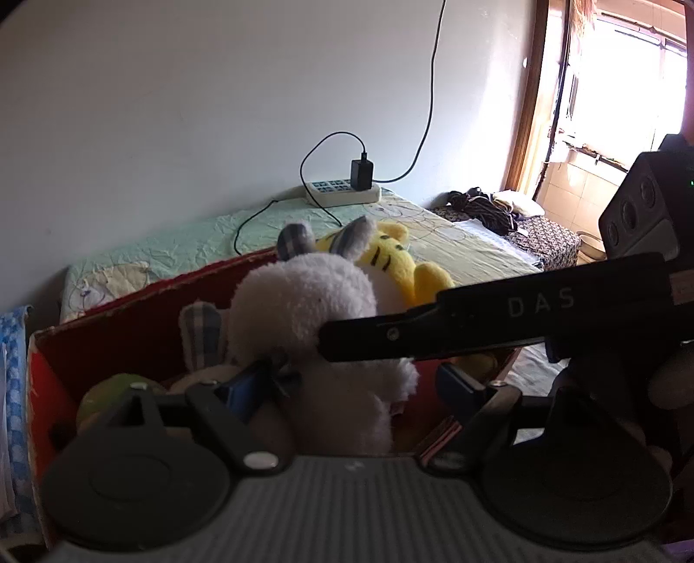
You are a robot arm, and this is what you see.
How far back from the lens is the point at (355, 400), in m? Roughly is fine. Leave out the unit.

0.13

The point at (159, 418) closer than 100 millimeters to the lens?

yes

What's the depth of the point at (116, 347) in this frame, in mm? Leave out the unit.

186

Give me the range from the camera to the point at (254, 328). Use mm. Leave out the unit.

142

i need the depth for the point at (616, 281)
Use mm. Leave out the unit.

67

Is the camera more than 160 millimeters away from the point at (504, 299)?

no

